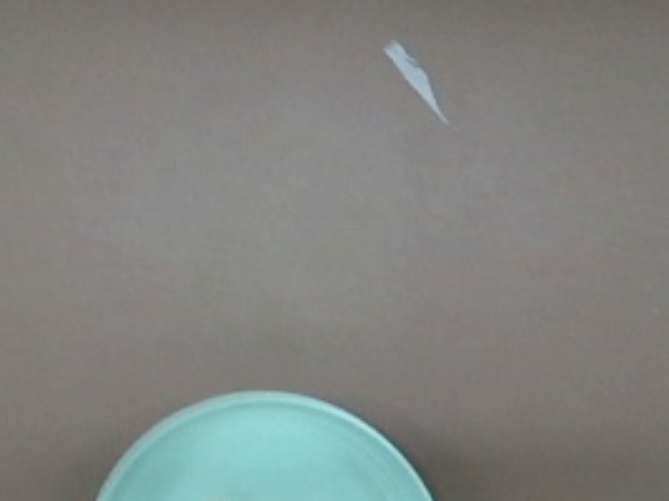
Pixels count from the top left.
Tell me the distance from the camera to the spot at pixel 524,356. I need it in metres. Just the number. 0.548
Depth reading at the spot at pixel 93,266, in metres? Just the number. 0.548
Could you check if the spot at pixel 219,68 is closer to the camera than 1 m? yes
